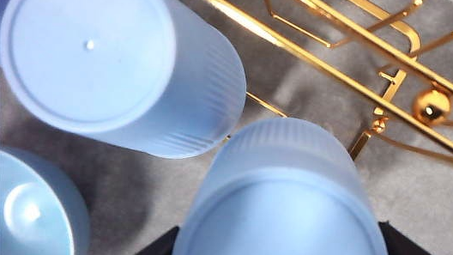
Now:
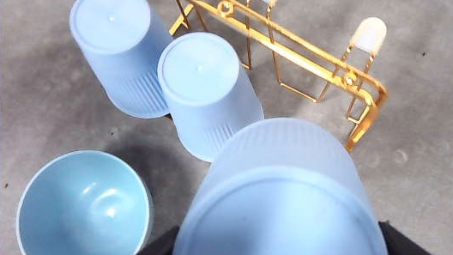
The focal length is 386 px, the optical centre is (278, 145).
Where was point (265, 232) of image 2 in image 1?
moved
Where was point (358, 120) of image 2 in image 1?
[393, 77]
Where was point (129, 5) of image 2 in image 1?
out of view
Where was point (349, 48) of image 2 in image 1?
out of view
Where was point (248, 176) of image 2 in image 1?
moved
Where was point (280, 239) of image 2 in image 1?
moved
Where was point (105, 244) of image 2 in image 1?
out of view
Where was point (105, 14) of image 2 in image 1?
out of view
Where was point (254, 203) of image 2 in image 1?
moved
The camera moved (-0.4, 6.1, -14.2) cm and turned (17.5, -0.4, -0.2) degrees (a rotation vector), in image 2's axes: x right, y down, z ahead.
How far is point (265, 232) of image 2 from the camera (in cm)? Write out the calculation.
Match in image 1: it moved, so can't triangulate
Depth by eye ~ 9.7 cm
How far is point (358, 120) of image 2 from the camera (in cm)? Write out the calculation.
Match in image 1: (393, 77)
Lens distortion: small
With the camera's turn undone = (393, 77) rotated by (-17.5, 0.4, 0.2) degrees = (395, 196)
Disparity in y = 196 - 120 = 76 px
Pixels from centre = 196 - 145 = 51 px
Depth = (focal length * move down - pixels from centre * move ahead) / disparity = (386 * 6.1 - 51 * (-14.2)) / 76 = (2354.6 - (-724.2)) / 76 = 3078.8 / 76 = 40.5 cm
